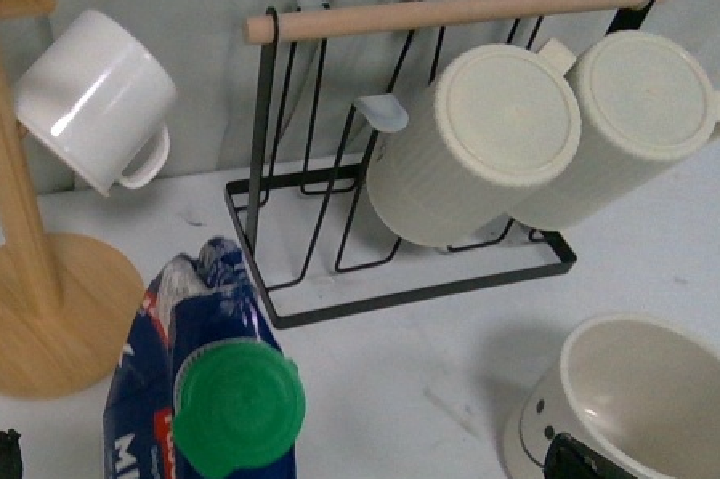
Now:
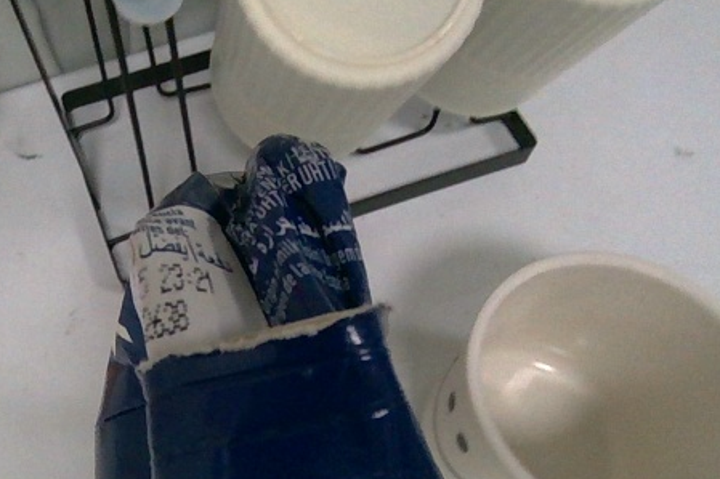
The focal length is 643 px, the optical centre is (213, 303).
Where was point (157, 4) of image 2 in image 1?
[395, 121]
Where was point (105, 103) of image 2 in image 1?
[262, 192]
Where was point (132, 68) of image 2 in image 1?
[278, 172]
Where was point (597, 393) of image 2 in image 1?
[630, 431]
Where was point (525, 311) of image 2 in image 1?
[586, 354]
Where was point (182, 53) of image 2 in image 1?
[314, 167]
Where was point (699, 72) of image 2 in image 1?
[688, 229]
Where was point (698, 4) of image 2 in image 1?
[684, 183]
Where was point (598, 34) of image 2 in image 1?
[639, 178]
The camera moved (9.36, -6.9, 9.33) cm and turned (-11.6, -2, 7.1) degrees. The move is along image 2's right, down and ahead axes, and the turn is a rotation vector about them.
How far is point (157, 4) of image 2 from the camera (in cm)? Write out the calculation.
In image 1: (395, 121)
Lens distortion: small
With the camera's turn undone = (395, 121) rotated by (11.6, 2, -7.1) degrees = (402, -59)
Parallax in x = 402 − 157 = 245 px
Pixels from centre = 402 − 213 = 189 px
Depth = (focal length × move right − pixels from centre × move ahead) ÷ parallax = (643 × 9.36 − 189 × 9.33) ÷ 245 = (6018.48 − 1763.37) ÷ 245 = 4255.11 ÷ 245 = 17.4 cm
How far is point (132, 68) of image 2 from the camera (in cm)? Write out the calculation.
In image 1: (278, 172)
Lens distortion: small
With the camera's turn undone = (278, 172) rotated by (11.6, 2, -7.1) degrees = (280, 19)
Parallax in x = 280 − 132 = 148 px
Pixels from centre = 280 − 213 = 67 px
Depth = (focal length × move right − pixels from centre × move ahead) ÷ parallax = (643 × 9.36 − 67 × 9.33) ÷ 148 = (6018.48 − 625.11) ÷ 148 = 5393.37 ÷ 148 = 36.4 cm
